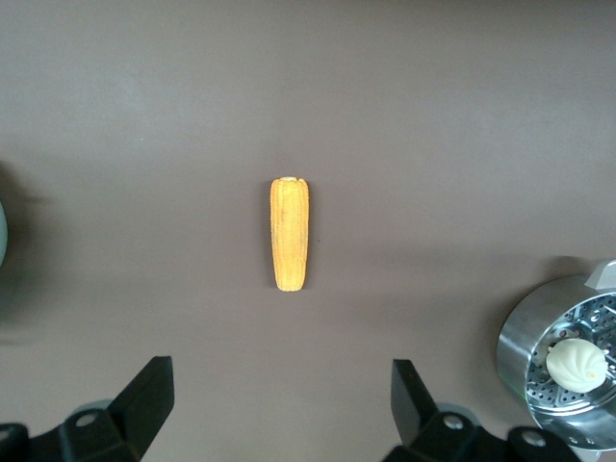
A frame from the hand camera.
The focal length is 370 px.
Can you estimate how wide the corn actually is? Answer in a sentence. The real width of the corn is roughly 4.7 centimeters.
